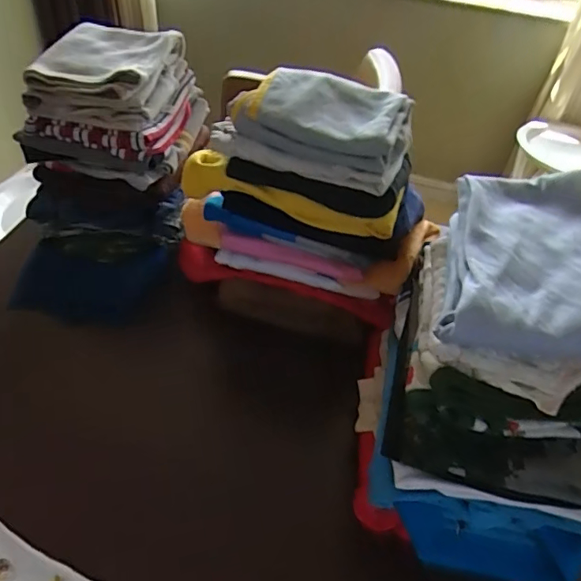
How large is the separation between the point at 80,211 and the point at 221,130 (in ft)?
0.956

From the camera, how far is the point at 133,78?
707 mm

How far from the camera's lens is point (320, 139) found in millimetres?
585

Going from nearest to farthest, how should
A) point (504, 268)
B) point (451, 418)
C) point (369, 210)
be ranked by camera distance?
point (504, 268), point (451, 418), point (369, 210)

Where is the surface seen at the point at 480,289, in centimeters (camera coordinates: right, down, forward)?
(15.5, -0.1, 40.8)

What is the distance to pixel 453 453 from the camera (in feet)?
1.524

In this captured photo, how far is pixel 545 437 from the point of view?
0.464m

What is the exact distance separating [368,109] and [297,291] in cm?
28.3

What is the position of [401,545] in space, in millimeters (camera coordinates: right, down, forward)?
(167, 385, 756)

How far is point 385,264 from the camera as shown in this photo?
0.678 metres

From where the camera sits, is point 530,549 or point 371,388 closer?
point 530,549

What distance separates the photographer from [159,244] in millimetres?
847

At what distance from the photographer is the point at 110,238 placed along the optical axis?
0.816 meters

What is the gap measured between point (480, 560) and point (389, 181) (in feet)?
1.362

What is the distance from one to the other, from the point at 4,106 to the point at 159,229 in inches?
27.63

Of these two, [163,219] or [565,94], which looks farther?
[565,94]

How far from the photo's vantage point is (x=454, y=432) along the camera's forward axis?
0.464m

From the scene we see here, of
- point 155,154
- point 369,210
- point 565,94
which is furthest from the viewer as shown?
point 565,94

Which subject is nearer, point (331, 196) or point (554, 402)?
point (554, 402)

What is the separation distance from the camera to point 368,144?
0.577 m

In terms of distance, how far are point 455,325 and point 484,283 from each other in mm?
48

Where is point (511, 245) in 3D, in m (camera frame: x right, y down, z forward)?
(0.202, -0.041, 0.458)

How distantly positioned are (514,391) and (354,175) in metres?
0.293
